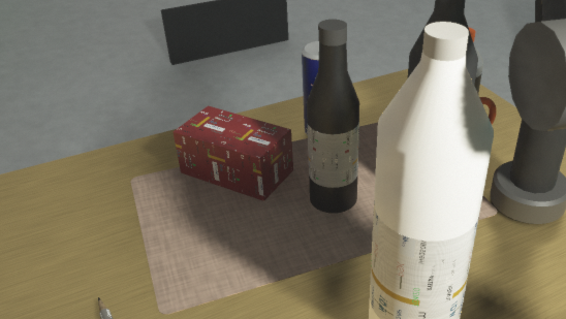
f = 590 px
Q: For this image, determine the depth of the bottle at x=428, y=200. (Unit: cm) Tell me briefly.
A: 42.9 cm, roughly.
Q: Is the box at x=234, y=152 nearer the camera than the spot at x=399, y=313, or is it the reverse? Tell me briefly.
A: That would be the spot at x=399, y=313.
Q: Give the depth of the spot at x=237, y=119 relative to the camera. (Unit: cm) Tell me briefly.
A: It's 78.0 cm away.
